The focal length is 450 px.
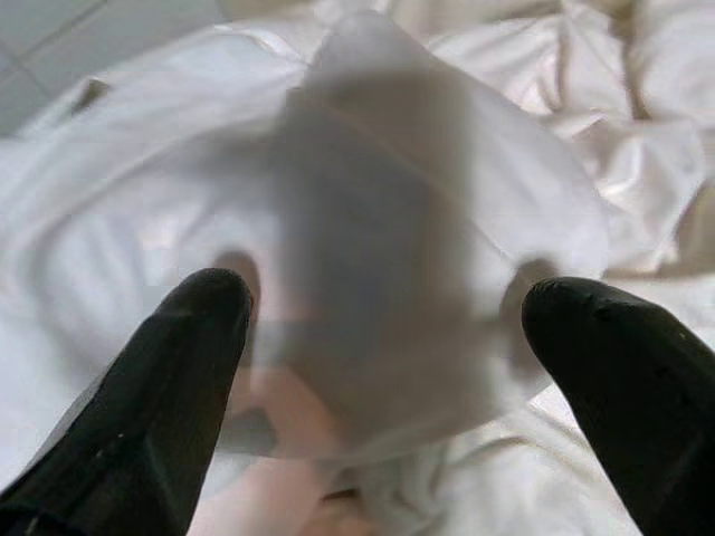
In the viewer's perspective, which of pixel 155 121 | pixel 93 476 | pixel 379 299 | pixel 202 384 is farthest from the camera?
pixel 155 121

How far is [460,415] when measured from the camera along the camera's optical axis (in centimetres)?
12.0

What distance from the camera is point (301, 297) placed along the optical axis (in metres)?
0.116

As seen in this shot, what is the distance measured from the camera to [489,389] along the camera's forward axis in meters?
0.115

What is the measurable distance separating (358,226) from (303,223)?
15 millimetres

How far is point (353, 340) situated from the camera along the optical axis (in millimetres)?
115

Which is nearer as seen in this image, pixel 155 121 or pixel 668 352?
pixel 668 352

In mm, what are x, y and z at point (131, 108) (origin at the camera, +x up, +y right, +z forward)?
(53, -78, 157)

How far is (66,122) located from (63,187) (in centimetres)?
3.0

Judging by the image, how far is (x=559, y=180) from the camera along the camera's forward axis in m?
0.123

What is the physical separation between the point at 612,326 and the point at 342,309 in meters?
0.061

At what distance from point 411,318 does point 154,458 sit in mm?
67

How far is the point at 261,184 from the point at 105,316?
5.3cm

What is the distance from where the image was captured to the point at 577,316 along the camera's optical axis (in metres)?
0.085

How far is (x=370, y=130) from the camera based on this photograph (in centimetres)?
12.9

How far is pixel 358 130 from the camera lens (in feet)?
0.423

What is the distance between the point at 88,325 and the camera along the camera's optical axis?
11.4cm

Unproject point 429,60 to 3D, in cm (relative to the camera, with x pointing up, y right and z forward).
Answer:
(6.2, 2.3, 13.9)

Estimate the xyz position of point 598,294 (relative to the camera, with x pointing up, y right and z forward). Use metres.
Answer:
(-0.006, 0.046, 0.085)

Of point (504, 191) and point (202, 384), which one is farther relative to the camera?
point (504, 191)

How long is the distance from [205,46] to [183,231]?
91mm

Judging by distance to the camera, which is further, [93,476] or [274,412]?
[274,412]

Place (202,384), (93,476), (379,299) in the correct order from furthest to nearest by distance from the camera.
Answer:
(379,299) → (202,384) → (93,476)
